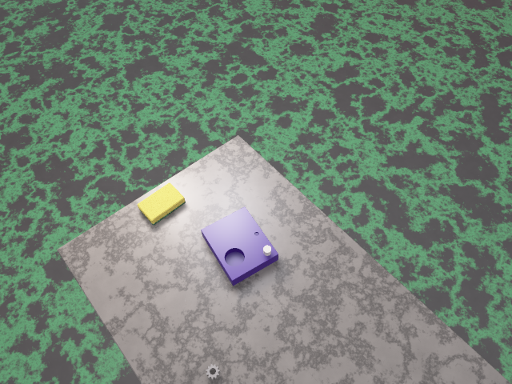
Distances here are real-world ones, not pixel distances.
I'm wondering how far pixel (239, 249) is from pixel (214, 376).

0.280 metres

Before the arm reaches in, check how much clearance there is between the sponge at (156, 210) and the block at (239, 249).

0.106 metres

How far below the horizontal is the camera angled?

56°

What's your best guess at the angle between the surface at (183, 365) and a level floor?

0°

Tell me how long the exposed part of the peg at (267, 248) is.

0.017 metres

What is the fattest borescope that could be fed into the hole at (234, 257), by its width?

0.047 metres

